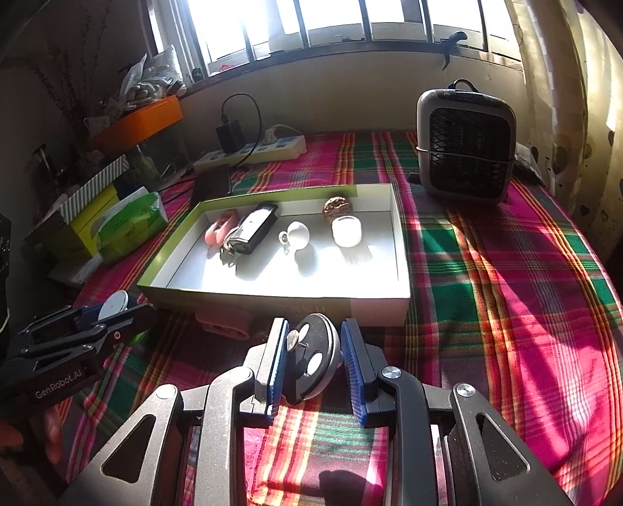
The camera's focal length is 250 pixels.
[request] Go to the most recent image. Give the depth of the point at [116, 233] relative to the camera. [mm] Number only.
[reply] 307
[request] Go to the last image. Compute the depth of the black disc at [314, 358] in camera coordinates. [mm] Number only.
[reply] 94
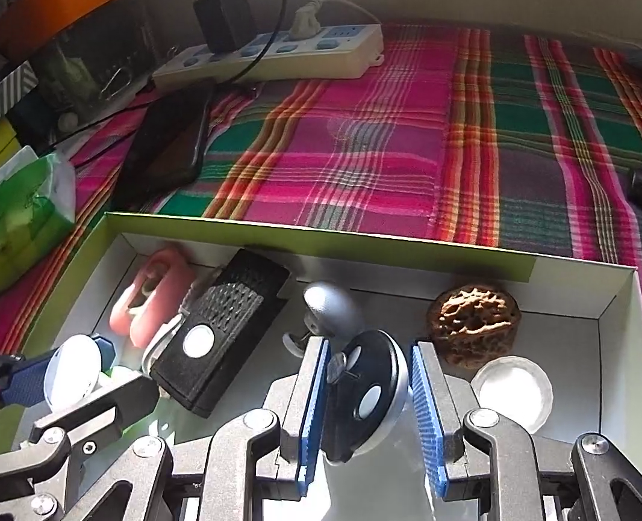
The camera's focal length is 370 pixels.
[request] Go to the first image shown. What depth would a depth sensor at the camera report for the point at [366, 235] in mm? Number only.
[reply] 242
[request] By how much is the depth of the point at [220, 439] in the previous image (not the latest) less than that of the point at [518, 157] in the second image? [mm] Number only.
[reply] 133
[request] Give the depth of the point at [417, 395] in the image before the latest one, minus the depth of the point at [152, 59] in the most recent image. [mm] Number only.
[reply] -401
